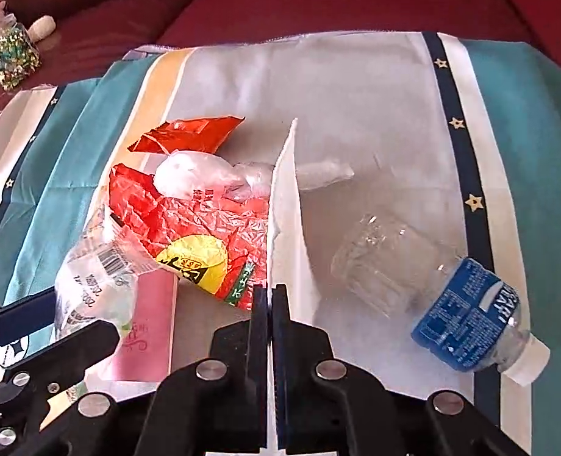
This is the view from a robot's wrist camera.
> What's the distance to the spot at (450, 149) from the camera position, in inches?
Somewhere near 12.2 inches.
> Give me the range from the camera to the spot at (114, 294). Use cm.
I'd say 13.9 centimeters.
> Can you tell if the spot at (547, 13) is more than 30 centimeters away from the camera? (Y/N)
Y
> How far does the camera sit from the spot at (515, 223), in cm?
I'd say 26.4 centimeters.
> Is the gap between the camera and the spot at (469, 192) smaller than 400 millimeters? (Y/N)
Y
